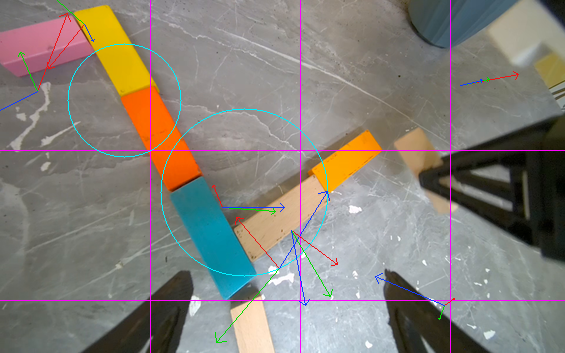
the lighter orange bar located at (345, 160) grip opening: 2.8 cm.
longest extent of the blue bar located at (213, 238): 9.0 cm.
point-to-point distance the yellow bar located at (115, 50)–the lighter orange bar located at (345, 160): 23.8 cm.
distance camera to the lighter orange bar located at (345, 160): 20.7 cm.
